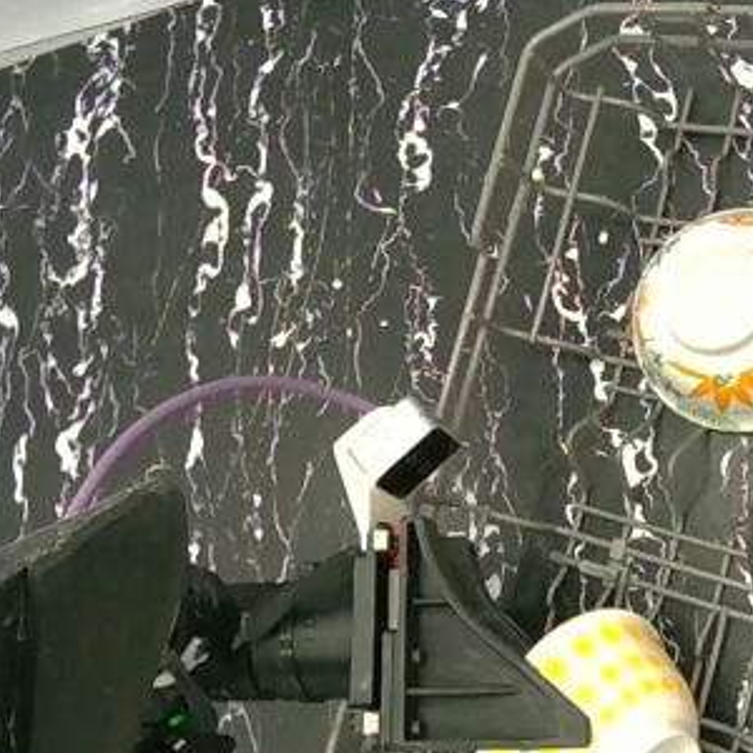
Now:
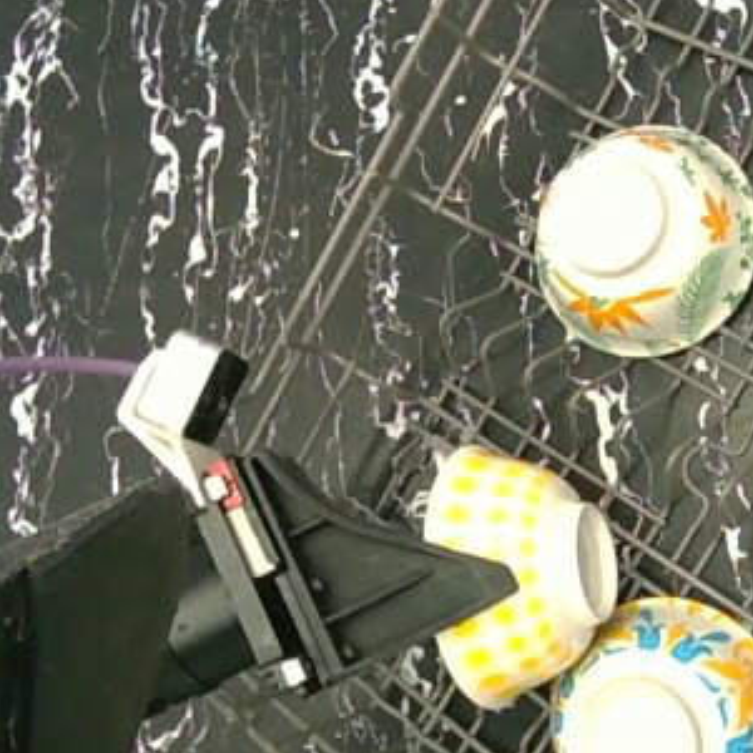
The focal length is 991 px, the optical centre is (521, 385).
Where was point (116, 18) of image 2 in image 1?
[174, 80]
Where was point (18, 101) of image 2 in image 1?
[77, 155]
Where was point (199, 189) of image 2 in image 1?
[247, 241]
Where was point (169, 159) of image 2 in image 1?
[219, 212]
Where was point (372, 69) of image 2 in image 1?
[416, 132]
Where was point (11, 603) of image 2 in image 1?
on the gripper
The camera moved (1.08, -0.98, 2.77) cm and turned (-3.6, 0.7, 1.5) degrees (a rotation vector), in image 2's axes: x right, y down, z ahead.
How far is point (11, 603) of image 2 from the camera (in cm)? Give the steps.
In image 1: it moves with the camera, so can't triangulate
Estimated depth ≈ 9.6 cm
